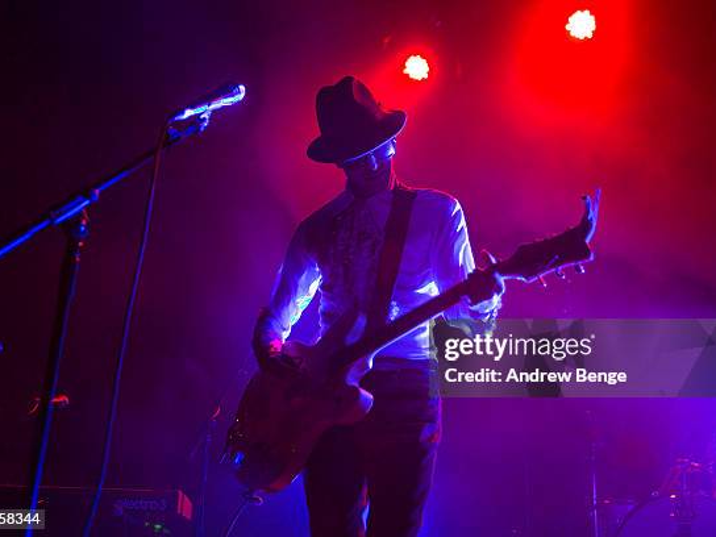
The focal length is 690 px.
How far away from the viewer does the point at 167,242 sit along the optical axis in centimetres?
579

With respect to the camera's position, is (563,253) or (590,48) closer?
(563,253)

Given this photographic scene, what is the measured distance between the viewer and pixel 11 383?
523 centimetres

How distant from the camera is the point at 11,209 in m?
5.36

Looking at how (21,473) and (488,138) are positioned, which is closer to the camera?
(21,473)

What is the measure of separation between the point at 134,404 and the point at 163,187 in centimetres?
182

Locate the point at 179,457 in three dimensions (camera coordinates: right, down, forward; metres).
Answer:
(-1.40, 1.48, 5.36)

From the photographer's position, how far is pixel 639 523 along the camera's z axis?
5692mm

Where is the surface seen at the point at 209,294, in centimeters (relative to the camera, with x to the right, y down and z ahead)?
(-127, 22, 586)

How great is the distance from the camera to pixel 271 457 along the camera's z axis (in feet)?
8.38

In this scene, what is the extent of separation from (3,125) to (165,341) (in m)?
2.16

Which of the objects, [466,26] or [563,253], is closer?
[563,253]

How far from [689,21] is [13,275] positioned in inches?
235

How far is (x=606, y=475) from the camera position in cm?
550

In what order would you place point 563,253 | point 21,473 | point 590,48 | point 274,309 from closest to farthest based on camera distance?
point 563,253 → point 274,309 → point 21,473 → point 590,48

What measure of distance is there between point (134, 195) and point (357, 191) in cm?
340

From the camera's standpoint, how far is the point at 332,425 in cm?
248

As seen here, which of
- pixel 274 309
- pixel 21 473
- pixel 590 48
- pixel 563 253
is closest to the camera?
pixel 563 253

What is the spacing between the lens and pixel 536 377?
591cm

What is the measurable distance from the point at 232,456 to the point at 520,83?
460 centimetres

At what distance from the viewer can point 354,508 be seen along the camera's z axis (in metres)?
2.43

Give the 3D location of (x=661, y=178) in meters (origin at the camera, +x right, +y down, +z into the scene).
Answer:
(2.65, -0.79, 6.00)

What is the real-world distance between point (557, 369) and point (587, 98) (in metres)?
2.40
